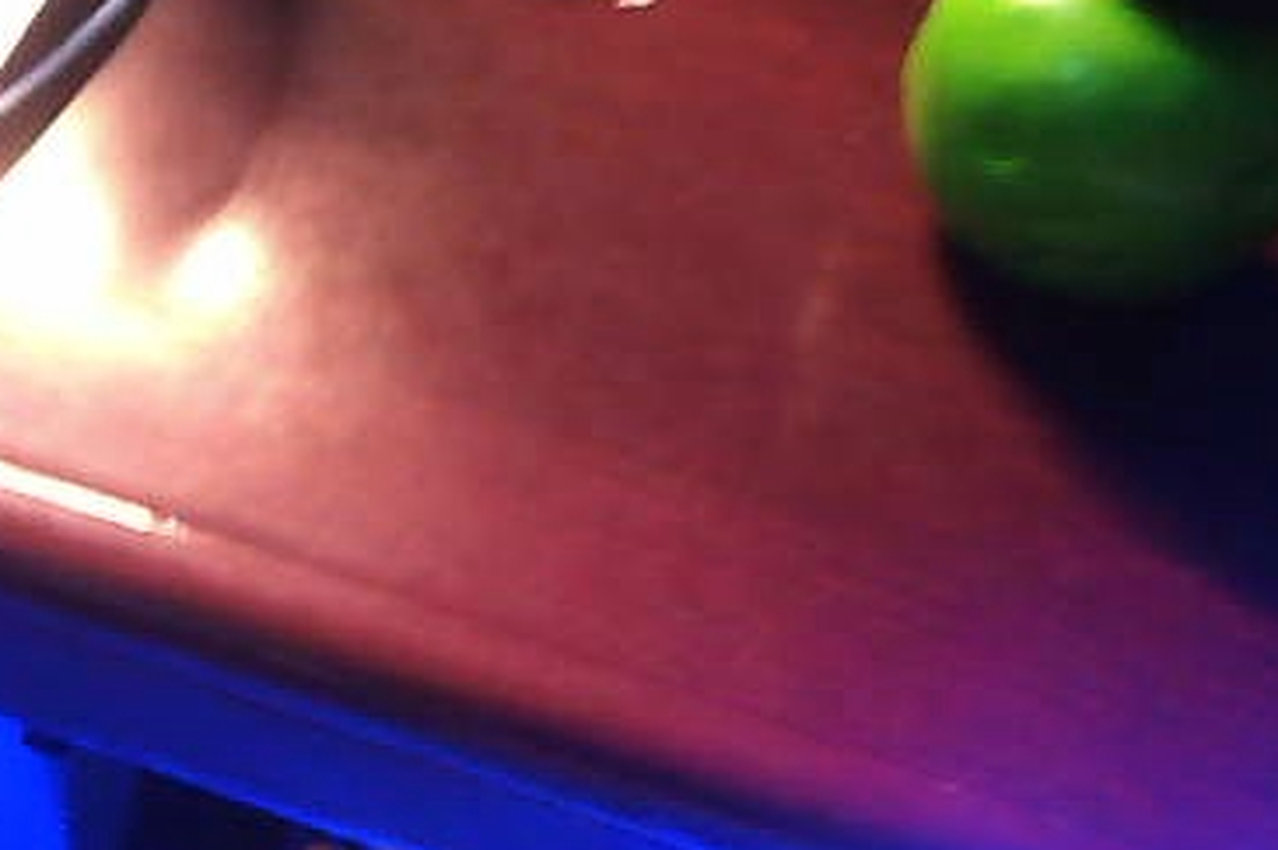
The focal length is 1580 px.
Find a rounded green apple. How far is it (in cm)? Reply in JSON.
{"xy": [1115, 145], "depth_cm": 29.1}
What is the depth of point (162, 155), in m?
0.33
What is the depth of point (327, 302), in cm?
30.7
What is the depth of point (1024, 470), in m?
0.30
